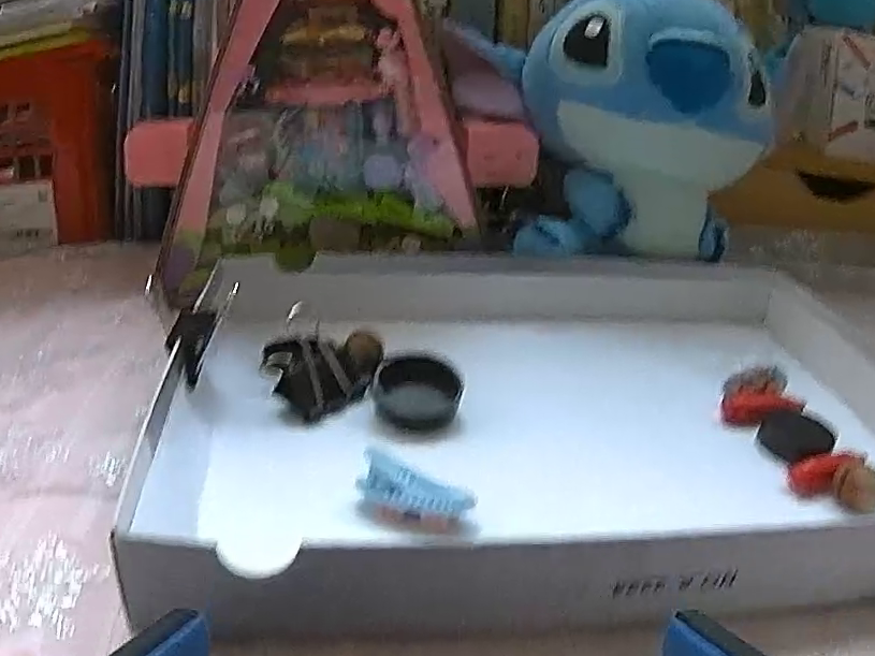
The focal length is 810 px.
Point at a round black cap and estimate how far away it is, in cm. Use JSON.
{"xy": [418, 392], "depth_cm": 30.8}
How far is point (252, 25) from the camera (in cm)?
34.6
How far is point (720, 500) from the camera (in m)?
0.28
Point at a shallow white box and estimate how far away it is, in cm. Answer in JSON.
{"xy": [555, 583], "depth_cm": 20.3}
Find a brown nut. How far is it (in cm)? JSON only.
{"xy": [861, 489], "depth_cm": 26.8}
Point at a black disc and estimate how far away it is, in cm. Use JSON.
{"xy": [797, 435], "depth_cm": 30.2}
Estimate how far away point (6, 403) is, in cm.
30.3
